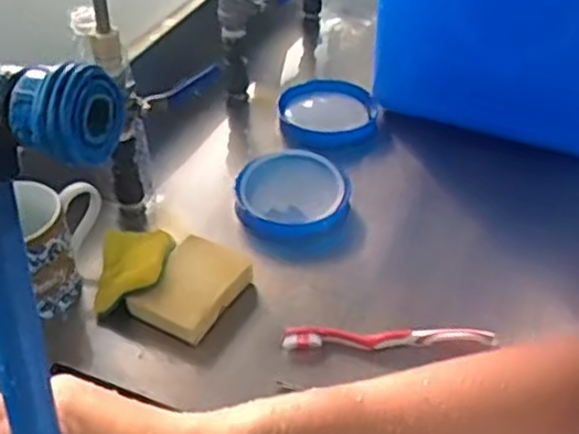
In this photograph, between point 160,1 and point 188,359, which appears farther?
point 160,1

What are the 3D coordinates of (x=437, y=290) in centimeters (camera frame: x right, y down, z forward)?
(14.3, 7.1, 74.5)

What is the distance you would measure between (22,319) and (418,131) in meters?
0.697

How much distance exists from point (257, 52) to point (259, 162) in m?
0.517

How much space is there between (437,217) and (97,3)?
1.318 ft

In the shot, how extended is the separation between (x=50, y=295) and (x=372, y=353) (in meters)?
0.294

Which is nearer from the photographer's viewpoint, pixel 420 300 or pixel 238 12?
pixel 420 300

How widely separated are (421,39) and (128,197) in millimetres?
376

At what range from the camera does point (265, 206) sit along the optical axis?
810 millimetres

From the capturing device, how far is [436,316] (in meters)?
0.716

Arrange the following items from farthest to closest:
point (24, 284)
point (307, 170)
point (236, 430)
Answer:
point (307, 170)
point (236, 430)
point (24, 284)

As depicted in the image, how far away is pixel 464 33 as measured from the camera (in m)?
0.909

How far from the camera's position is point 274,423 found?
1.241ft

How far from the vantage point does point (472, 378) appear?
15.47 inches

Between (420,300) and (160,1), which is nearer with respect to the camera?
(420,300)

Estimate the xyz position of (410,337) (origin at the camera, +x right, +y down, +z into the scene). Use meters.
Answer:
(0.108, 0.108, 0.690)

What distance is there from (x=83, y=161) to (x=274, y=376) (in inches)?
17.58

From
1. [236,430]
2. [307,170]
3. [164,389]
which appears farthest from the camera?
[307,170]

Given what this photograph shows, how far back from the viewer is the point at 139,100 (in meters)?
0.723

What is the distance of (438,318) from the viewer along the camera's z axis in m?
0.714

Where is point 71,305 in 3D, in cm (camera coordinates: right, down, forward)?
(-20.6, 8.4, 73.2)

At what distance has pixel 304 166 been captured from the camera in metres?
0.845

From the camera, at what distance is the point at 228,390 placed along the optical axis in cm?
66.0
